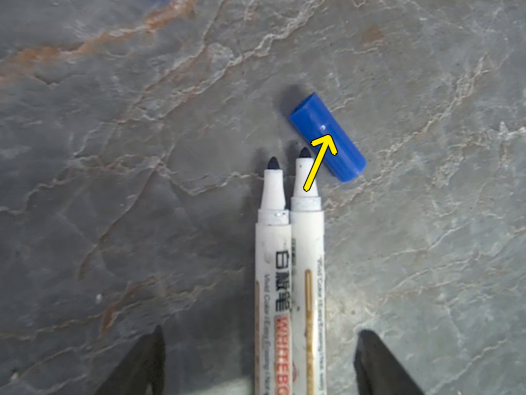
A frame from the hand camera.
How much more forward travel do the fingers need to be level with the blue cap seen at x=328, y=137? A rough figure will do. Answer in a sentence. The gripper's remaining advance to be level with the blue cap seen at x=328, y=137 is 5 cm.
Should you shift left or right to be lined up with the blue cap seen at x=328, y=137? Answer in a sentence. To reach the blue cap seen at x=328, y=137, the hand has to go right.
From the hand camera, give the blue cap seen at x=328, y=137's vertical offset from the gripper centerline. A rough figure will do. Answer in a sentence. In the gripper frame, the vertical correction needed to align with the blue cap seen at x=328, y=137 is 4 cm up.
